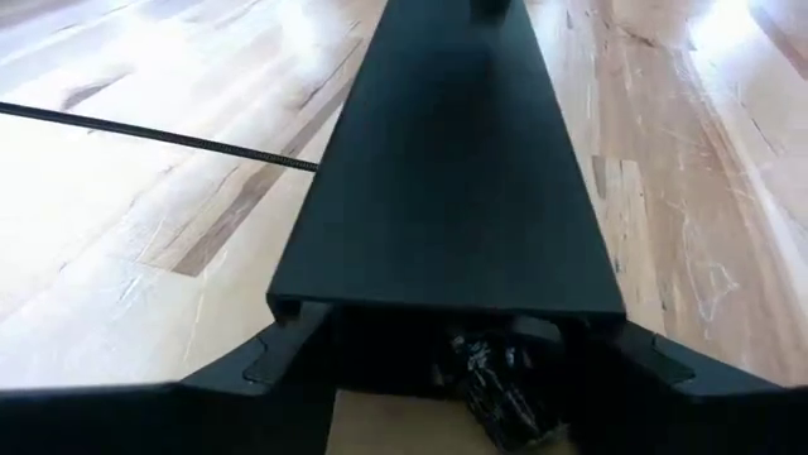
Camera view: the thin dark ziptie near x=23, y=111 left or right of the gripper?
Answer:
Left
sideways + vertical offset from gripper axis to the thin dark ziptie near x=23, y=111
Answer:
0.204 m left / 0.043 m up
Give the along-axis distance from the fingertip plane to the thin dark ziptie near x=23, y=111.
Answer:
Approximately 0.115 m
